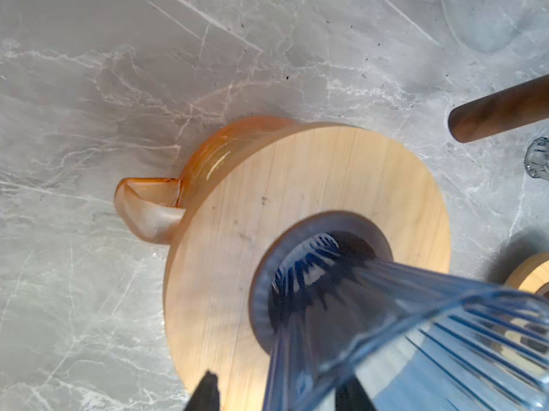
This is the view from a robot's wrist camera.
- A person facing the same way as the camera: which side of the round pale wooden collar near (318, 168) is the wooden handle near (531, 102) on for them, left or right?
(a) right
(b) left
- a
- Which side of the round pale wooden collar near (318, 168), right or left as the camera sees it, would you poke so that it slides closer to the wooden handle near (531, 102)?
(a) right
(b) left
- b
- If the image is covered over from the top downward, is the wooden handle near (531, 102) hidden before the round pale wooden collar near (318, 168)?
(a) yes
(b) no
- a
